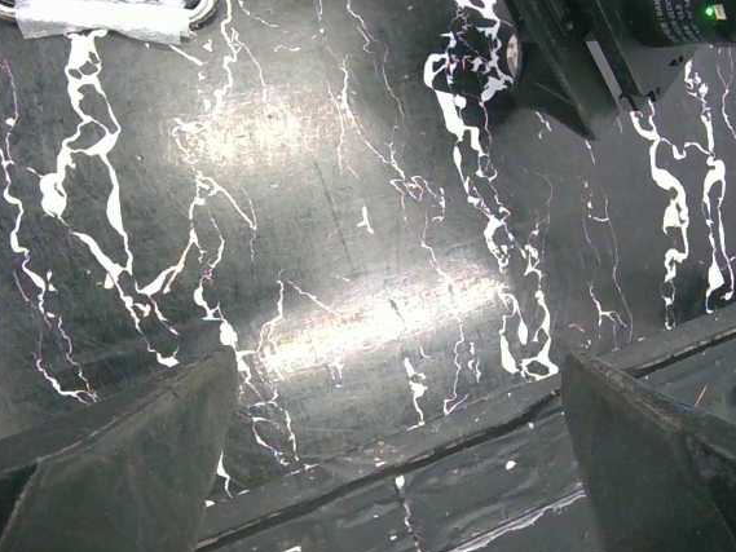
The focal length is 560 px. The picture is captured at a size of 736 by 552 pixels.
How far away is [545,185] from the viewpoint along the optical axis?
355mm

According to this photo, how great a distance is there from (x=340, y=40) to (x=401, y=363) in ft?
0.62

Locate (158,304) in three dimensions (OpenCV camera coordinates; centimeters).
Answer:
(-11.1, 1.5, 30.4)

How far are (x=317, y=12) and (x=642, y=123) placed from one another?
0.23m

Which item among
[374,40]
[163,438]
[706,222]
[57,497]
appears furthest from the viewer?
[706,222]

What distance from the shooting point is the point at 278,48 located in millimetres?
309

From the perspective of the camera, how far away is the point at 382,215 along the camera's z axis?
1.083 ft

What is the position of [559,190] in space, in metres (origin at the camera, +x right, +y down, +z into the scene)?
(0.125, -0.055, 0.358)

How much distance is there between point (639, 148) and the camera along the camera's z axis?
37.1 centimetres

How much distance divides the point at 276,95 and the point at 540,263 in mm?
191

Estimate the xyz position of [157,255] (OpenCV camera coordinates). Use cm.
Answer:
(-11.0, -1.1, 30.2)

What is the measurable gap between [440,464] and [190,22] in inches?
11.44

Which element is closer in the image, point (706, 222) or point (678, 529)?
point (678, 529)

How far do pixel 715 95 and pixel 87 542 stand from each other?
0.45m

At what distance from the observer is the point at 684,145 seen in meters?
0.38

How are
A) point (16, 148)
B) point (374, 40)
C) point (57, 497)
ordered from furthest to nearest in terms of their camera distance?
1. point (374, 40)
2. point (16, 148)
3. point (57, 497)

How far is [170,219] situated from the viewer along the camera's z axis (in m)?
0.30

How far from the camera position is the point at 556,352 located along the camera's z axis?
1.205ft

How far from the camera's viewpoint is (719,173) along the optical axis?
1.278ft

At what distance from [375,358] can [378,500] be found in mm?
92

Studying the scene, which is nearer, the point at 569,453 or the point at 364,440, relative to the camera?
the point at 364,440

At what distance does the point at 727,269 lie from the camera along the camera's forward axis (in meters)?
0.40

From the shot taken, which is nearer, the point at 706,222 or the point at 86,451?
the point at 86,451
